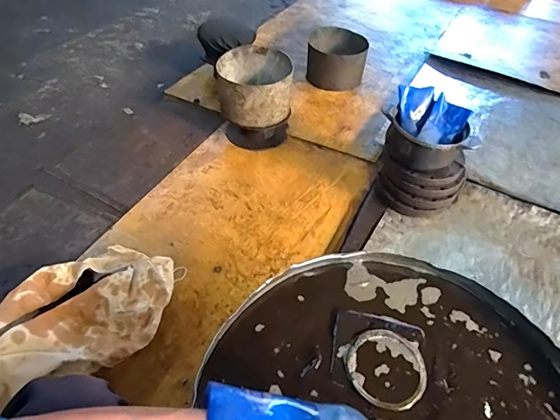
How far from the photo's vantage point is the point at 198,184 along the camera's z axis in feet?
4.766

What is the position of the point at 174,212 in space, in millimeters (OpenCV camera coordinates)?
(-348, 8, 1357)

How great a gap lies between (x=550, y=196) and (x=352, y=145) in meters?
0.725

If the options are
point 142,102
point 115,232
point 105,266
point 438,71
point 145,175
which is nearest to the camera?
point 105,266

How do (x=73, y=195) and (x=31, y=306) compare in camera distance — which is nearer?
(x=31, y=306)

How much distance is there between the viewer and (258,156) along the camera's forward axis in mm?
1577

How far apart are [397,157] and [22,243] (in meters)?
1.172

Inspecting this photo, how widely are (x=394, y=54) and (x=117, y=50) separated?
144.4 centimetres

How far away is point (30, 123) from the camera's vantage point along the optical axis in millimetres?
1575

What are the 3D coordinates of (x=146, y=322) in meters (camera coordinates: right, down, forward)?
(-0.324, 0.275, 0.999)

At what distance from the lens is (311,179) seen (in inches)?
58.90

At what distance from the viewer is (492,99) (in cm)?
198.2

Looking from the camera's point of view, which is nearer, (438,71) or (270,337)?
(270,337)

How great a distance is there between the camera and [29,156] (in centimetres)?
146.2

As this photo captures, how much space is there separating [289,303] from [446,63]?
194.6 centimetres

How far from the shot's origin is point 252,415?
419 millimetres

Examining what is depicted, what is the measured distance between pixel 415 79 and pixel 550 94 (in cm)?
66.1

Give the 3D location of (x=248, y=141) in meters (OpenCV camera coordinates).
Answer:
(-0.122, -0.268, 1.605)

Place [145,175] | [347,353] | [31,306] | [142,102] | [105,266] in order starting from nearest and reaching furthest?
[347,353] < [31,306] < [105,266] < [145,175] < [142,102]

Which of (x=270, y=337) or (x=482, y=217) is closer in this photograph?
(x=270, y=337)

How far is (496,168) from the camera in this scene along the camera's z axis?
156.9cm

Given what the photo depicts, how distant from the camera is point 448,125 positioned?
1.269 meters

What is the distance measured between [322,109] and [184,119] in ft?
1.976
